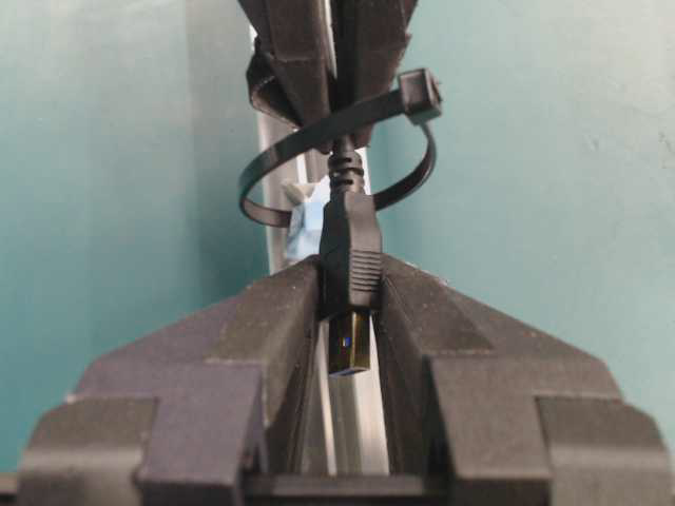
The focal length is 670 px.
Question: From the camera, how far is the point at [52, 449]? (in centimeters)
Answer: It's roughly 6.5 cm from the lens.

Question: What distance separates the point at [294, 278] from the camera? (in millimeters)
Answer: 124 mm from the camera.

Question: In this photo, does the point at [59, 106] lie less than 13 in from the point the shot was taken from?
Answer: yes

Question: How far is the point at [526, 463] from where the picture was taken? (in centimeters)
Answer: Roughly 6.4 cm from the viewpoint.

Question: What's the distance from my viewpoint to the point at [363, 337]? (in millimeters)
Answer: That's 135 mm.

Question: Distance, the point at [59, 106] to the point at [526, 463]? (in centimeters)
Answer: Approximately 19.4 cm.

